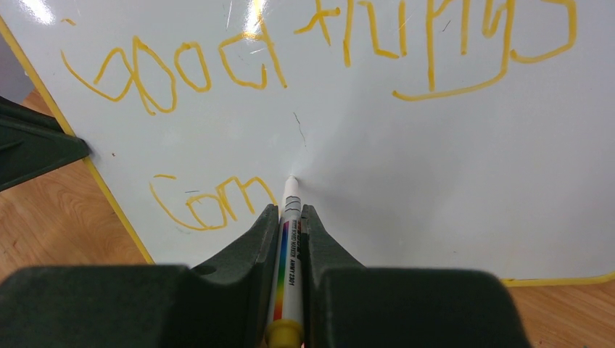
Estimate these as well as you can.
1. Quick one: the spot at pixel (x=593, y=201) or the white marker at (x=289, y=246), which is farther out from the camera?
That would be the spot at pixel (x=593, y=201).
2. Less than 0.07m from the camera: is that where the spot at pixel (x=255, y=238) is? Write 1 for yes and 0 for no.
0
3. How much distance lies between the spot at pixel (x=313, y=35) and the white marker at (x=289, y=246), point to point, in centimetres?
Around 10.5cm, point to point.
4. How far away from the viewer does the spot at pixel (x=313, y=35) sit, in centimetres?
It's roughly 15.6cm from the lens.
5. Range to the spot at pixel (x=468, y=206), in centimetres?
It's about 19.1cm away.
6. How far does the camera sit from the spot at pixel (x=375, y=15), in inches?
Looks like 5.8in.
